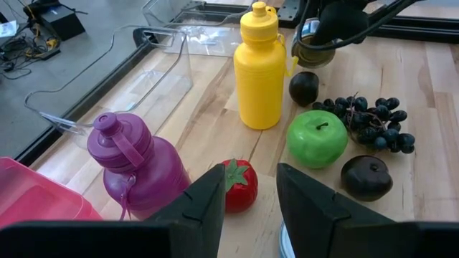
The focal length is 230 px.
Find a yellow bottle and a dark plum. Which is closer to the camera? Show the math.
Yellow bottle: pixel (261, 68), depth: about 30.5 cm
Dark plum: pixel (303, 87), depth: about 40.0 cm
Depths: 30.5 < 40.0
Answer: yellow bottle
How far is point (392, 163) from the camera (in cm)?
33.7
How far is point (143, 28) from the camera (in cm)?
60.8
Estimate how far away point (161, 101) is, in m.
0.477
